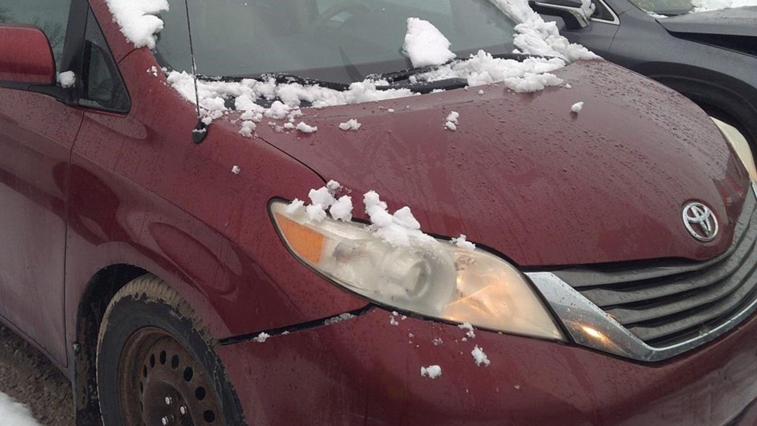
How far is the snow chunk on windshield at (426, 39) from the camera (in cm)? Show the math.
Edge pixels: (402, 44), (451, 44)
Physical size ~ 15.9 cm
Size in pixels = 451 - 402 = 49 px
Focal length ~ 800 px
Depth = focal length * physical size / size in pixels = 800 * 15.9 / 49 = 259.6 cm
